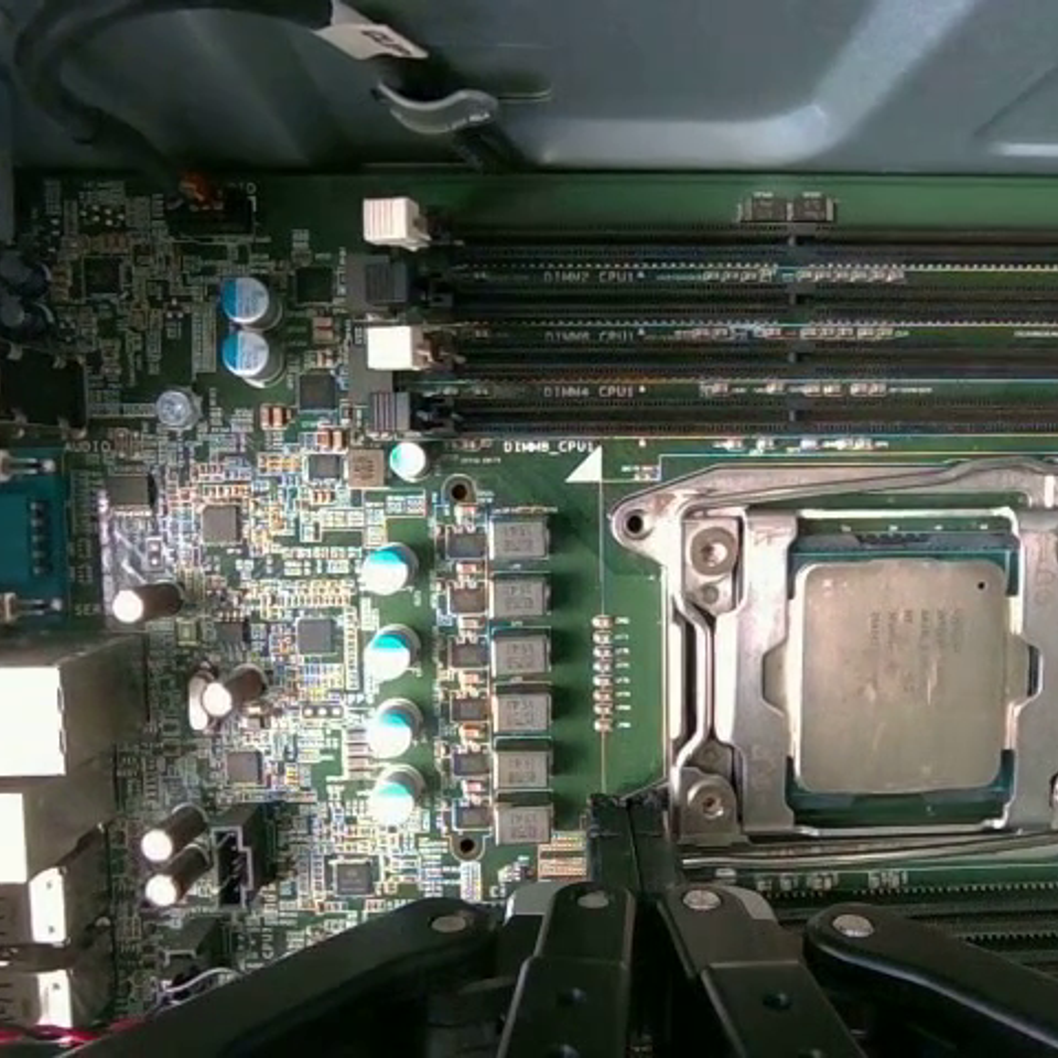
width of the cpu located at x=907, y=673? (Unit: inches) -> About 1.5 inches.
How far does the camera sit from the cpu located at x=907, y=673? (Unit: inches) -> About 6.2 inches.
